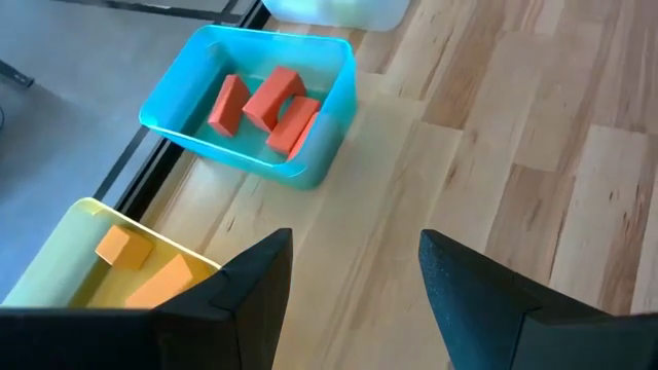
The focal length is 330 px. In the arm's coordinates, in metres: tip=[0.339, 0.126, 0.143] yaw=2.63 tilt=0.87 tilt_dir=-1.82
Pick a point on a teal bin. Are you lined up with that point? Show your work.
Teal bin: pixel (307, 163)
Where the gripper would land if it went straight down: (409, 308)
Gap right in the picture ≈ -0.063 m
Gap up in the picture ≈ 0.104 m
Picture right, in the arm's axes = (cos(yaw), sin(yaw)) = (cos(2.63), sin(2.63)) = (-0.872, 0.490)
Picture up, in the arm's axes = (-sin(yaw), cos(yaw)) = (-0.490, -0.872)
Move = gap right × picture right + gap up × picture up = -0.063 × (-0.872, 0.490) + 0.104 × (-0.490, -0.872) = (0.004, -0.122) m
New position = tip + move = (0.339, 0.126) + (0.004, -0.122) = (0.343, 0.004) m
Distance to move = √(0.004² + (-0.122)²) = 0.122 m
Lined up (within 0.02 m)? 0.122 ≥ 0.02, so no
